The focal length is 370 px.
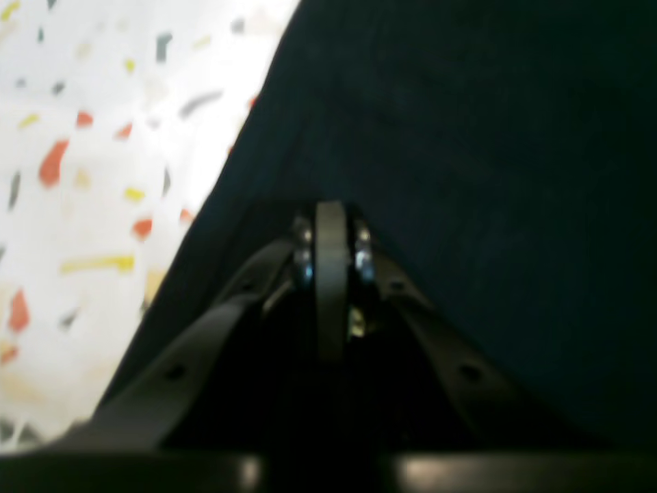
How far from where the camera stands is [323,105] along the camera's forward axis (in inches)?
5.23

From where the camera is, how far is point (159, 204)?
0.132 m

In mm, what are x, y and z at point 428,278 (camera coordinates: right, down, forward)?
(31, 10, 115)

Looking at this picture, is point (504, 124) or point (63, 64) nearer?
point (504, 124)

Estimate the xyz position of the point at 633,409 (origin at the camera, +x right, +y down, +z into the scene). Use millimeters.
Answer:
(81, 43, 98)

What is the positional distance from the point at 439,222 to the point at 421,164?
2.1 cm

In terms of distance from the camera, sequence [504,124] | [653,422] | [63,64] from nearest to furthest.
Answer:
1. [653,422]
2. [504,124]
3. [63,64]

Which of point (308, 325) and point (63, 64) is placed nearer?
point (308, 325)

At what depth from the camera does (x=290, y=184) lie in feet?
0.420

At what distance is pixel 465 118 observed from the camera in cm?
12.4

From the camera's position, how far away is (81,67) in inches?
5.99

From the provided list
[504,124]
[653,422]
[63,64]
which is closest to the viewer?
[653,422]

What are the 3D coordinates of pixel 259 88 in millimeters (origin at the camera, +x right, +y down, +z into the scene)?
(-26, -58, 137)

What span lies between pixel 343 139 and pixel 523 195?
2.39 inches

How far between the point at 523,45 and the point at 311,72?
7.3 centimetres

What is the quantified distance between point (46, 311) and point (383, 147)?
131 mm

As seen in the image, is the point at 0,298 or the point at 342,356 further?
the point at 0,298

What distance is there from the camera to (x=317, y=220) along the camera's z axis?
105 mm

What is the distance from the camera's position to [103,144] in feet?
0.464

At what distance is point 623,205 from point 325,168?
3.59 inches

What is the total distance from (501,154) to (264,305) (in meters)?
0.089

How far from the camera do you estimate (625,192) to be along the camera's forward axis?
0.110m

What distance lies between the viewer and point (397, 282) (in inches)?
3.50
